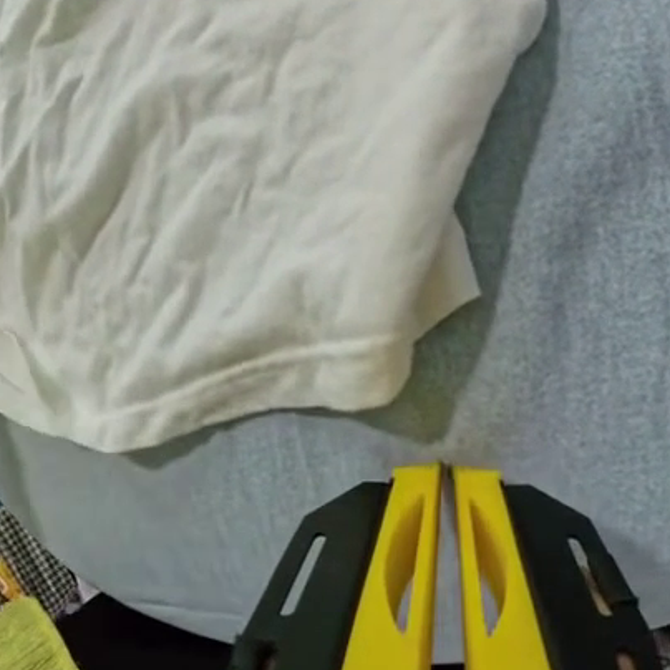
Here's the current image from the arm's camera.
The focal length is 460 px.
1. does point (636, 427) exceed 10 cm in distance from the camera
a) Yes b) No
a)
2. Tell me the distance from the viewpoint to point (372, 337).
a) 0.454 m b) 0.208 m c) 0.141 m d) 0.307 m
b)
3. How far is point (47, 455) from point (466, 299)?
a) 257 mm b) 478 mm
b)
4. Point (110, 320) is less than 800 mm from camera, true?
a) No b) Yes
b)
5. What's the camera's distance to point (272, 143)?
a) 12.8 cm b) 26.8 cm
b)
